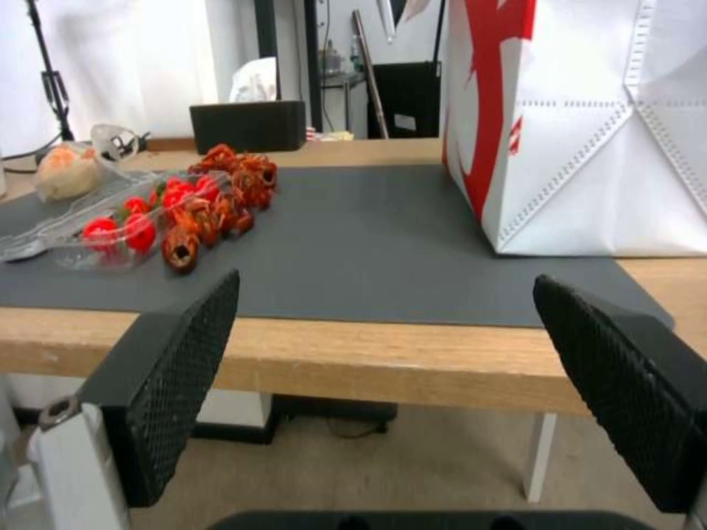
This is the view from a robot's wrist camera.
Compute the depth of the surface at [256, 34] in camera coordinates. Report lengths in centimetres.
That's 102.7cm.

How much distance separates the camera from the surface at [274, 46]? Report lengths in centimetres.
I'd estimate 94.2cm.

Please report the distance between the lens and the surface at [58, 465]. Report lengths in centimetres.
6.1cm.

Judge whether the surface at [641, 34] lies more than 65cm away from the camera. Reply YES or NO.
NO

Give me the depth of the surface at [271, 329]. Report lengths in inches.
Somewhere near 10.2in.

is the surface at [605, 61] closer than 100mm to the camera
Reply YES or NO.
NO

